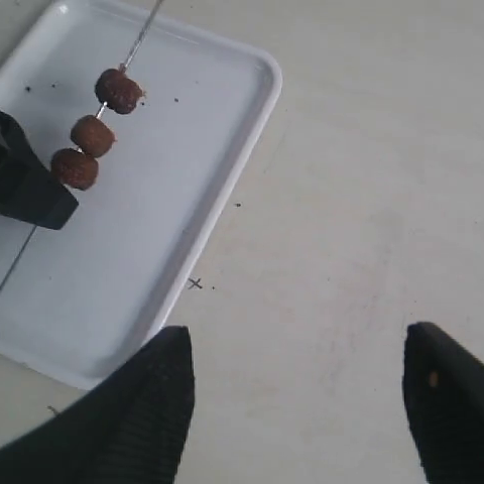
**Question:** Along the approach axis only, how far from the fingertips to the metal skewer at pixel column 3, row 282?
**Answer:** The metal skewer at pixel column 3, row 282 is 0.186 metres ahead.

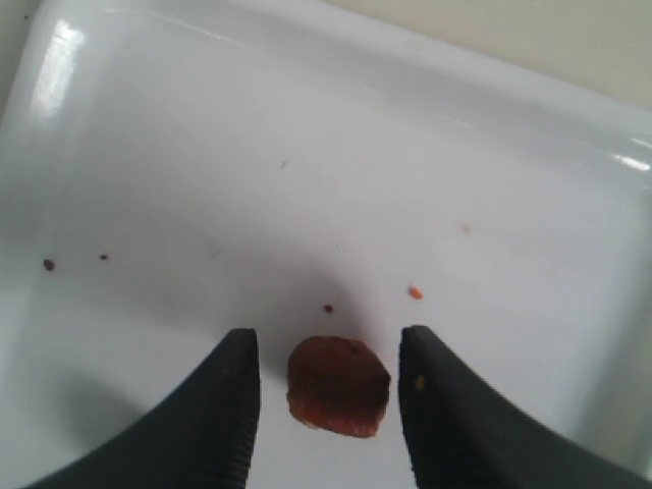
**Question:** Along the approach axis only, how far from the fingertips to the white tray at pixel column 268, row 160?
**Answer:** The white tray at pixel column 268, row 160 is 0.036 metres ahead.

